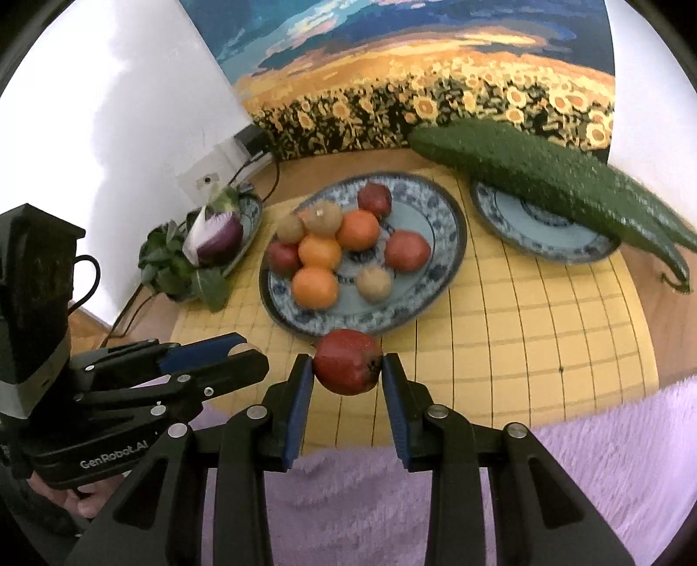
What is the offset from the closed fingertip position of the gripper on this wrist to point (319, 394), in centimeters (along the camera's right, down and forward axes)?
(-2.1, 3.3, 4.2)

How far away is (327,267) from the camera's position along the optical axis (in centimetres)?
20.1

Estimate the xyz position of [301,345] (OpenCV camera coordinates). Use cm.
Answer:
(-3.6, 4.0, 19.8)

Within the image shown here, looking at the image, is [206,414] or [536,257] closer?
[536,257]

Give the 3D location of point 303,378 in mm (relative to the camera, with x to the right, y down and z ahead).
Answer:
(-18, 33, 98)

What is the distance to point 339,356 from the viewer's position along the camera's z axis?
0.11m

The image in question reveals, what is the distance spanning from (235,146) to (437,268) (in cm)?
38.7

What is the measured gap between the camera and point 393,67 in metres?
0.21

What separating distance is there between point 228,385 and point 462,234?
0.17 metres

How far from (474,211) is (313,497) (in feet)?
0.79

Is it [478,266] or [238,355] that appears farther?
[478,266]

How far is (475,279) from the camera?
173mm

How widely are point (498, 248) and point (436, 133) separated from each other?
0.376 ft

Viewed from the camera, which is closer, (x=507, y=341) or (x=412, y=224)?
(x=507, y=341)

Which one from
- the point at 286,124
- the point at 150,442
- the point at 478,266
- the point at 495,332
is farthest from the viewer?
the point at 286,124

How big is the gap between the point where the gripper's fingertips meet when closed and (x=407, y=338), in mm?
55

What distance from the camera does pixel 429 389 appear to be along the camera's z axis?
0.15 metres

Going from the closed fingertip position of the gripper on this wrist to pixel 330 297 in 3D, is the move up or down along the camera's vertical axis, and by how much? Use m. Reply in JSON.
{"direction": "up", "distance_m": 0.032}

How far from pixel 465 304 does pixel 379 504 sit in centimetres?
13.5

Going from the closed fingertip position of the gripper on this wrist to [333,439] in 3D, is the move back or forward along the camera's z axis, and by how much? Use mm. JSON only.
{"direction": "forward", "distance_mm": 21}

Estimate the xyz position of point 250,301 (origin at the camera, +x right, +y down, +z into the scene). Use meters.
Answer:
(-0.095, 0.010, 0.244)

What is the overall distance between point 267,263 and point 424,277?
0.450 feet

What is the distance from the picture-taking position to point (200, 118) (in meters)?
0.31

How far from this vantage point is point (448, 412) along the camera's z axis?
0.07 meters

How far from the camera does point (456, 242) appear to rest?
0.17 meters

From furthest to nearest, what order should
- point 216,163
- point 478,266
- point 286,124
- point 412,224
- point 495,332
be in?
point 216,163, point 286,124, point 412,224, point 478,266, point 495,332

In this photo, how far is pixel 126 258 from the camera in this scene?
35.8 centimetres
